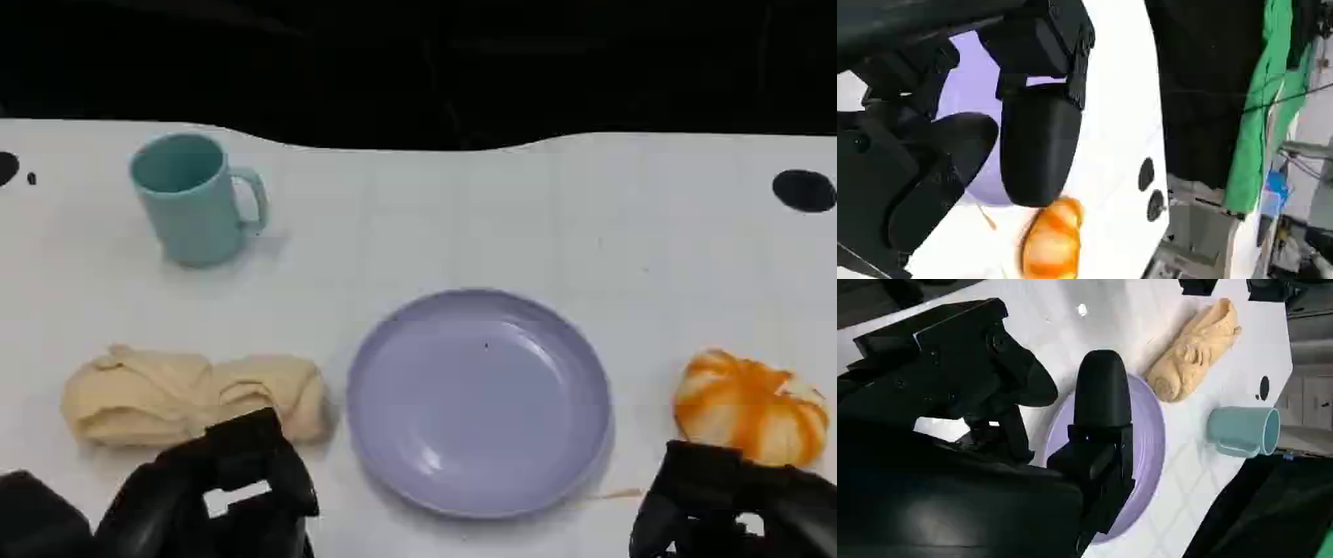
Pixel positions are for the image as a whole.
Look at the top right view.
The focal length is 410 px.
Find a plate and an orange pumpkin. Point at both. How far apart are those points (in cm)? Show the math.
Plate: pixel (971, 80), depth: about 33.3 cm
Orange pumpkin: pixel (1053, 246), depth: about 40.7 cm
Gap across the image: about 17.6 cm
Depth gap = 40.7 - 33.3 = 7.4 cm
Total distance = sqrt(gap across the image^2 + depth gap^2) = sqrt(17.6^2 + 7.4^2) = 19.1 cm
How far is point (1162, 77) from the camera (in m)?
1.02
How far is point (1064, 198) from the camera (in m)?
0.46
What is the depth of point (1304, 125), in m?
1.82
